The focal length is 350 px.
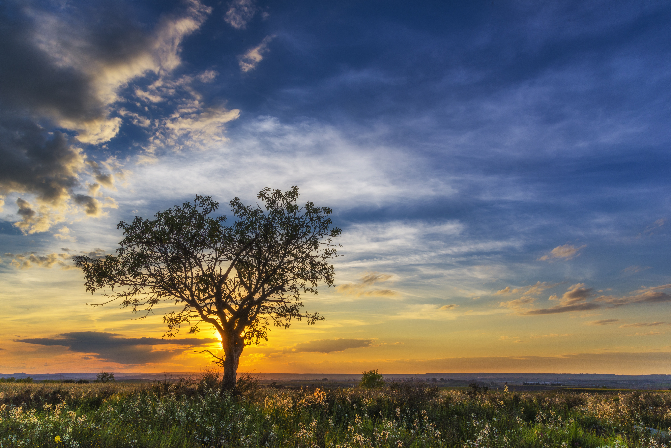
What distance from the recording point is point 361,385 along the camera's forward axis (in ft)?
141

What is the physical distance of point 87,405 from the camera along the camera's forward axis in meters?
13.6

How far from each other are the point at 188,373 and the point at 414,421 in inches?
580

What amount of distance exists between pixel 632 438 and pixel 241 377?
56.4 feet

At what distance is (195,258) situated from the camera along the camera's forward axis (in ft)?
72.9

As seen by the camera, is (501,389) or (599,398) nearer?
(599,398)

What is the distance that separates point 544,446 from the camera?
7.51 m

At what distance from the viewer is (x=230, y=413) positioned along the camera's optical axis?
10617 millimetres

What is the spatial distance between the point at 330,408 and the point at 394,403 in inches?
98.7

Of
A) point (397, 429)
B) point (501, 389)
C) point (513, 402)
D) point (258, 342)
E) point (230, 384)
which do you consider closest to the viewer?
point (397, 429)

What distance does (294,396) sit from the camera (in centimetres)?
1355

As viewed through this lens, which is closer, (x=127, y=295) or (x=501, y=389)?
(x=127, y=295)

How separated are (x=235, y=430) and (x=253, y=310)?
15306mm

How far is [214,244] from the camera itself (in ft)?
74.0

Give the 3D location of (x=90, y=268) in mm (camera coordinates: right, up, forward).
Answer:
(-14202, -2592, 20500)

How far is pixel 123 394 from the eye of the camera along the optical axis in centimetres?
1653

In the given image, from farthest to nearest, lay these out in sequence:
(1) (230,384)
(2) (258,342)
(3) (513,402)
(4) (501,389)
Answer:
(4) (501,389)
(2) (258,342)
(1) (230,384)
(3) (513,402)

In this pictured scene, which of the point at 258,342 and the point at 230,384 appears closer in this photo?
the point at 230,384

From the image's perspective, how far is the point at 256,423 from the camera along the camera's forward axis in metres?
8.70

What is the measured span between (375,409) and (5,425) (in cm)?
1017

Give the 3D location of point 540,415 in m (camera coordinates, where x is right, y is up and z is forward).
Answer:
(6.43, -6.03, 11.13)

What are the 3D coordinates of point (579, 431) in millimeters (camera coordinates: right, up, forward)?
(6366, -5404, 9227)

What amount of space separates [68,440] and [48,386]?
33.7 meters
